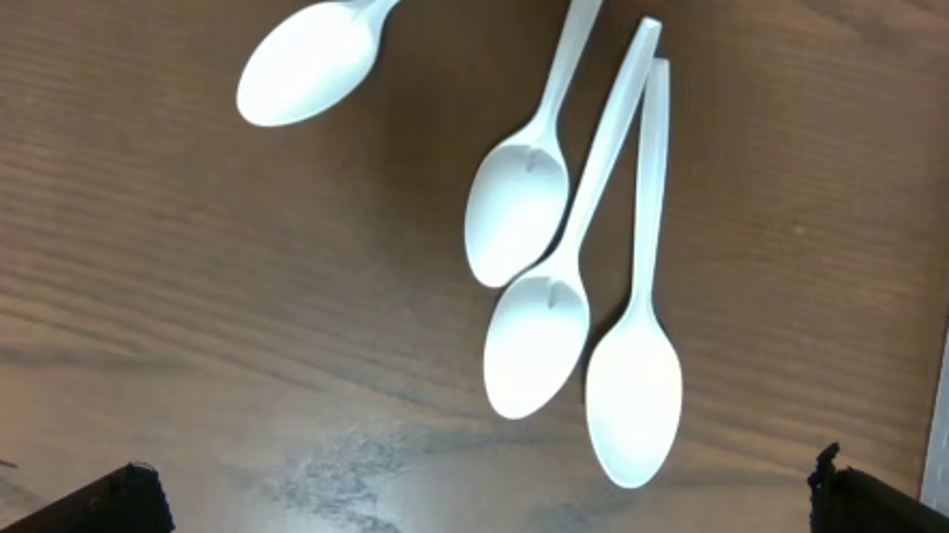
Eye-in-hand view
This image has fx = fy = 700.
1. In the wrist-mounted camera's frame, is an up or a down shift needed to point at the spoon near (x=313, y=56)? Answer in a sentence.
It has to go up to point at the spoon near (x=313, y=56).
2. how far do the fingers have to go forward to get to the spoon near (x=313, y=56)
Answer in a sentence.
It's 8.0 in.
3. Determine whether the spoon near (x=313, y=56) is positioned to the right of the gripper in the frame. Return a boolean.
false
